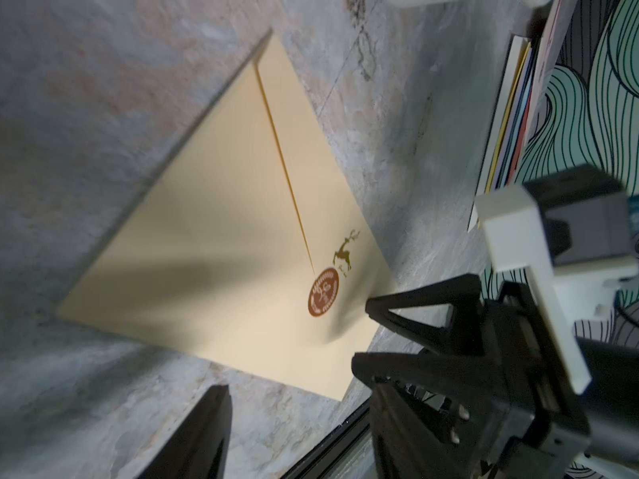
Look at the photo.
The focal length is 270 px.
claw alignment to the envelope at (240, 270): left: 2.6 cm, up: 2.6 cm
remaining stroke from the fingertips to the envelope: 3.7 cm
